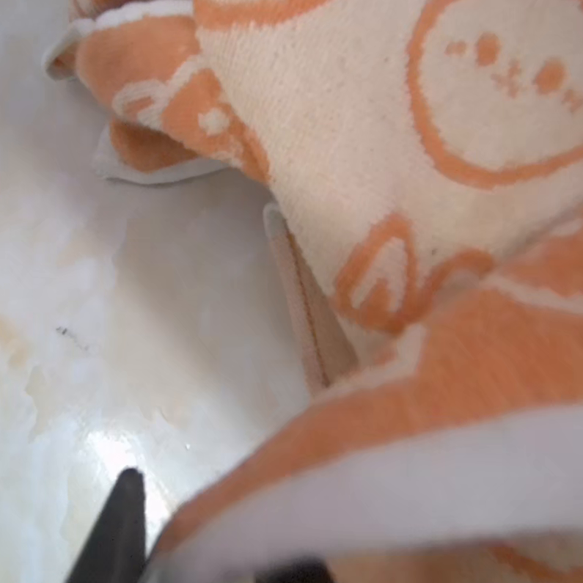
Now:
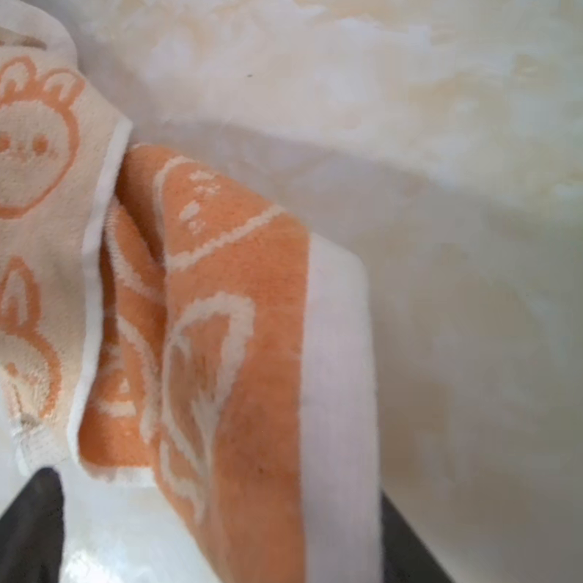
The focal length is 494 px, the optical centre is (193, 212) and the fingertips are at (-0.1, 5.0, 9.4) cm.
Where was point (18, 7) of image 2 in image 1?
out of view
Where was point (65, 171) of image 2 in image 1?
out of view
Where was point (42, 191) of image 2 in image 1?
[542, 158]
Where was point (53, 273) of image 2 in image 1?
[531, 297]
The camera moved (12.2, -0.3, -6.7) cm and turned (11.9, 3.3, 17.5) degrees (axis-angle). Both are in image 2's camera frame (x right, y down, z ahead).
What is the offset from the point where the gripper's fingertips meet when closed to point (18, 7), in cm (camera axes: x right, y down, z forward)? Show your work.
In image 1: out of view, so can't triangulate
Depth by eye ~ 25.5 cm
Right of the camera ~ -9.0 cm
Down from the camera ~ -9.9 cm
From the fingertips = (right, down, depth) - fingertips = (-9.0, -9.9, 25.5) - (-0.1, 5.0, 9.4) = (-8.9, -14.9, 16.1) cm
Between the fingers? no
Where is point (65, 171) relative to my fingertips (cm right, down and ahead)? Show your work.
In image 1: out of view, so can't triangulate
Depth by eye ~ 17.7 cm
Right of the camera = (x - centre x) * depth / focal length = (65 - 193) * 17.7 / 494 = -4.6 cm
Down from the camera = (y - centre y) * depth / focal length = (171 - 212) * 17.7 / 494 = -1.5 cm
From the fingertips = (right, down, depth) - fingertips = (-4.6, -1.5, 17.7) - (-0.1, 5.0, 9.4) = (-4.5, -6.5, 8.3) cm
Between the fingers? no
